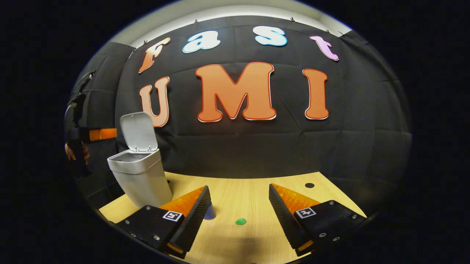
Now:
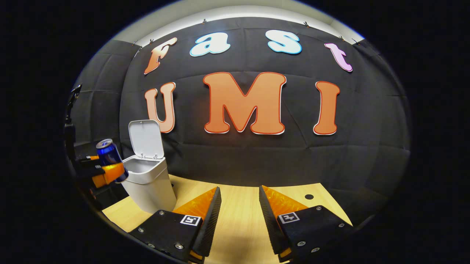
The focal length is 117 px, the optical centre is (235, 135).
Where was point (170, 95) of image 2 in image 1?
[164, 89]
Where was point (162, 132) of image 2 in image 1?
[156, 126]
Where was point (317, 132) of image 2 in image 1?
[309, 117]
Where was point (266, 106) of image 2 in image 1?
[255, 92]
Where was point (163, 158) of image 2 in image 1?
[156, 150]
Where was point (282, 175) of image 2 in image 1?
[279, 164]
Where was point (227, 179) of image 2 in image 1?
[224, 172]
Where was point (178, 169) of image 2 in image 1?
[174, 164]
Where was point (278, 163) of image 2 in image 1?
[274, 150]
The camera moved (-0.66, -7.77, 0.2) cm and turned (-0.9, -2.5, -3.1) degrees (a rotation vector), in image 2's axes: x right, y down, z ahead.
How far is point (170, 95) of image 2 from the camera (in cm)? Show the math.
Match in image 1: (164, 89)
Lens distortion: too large to triangulate
Estimated depth ≈ 55.8 cm
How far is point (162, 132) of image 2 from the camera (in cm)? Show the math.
Match in image 1: (156, 126)
Lens distortion: too large to triangulate
Estimated depth ≈ 63.8 cm
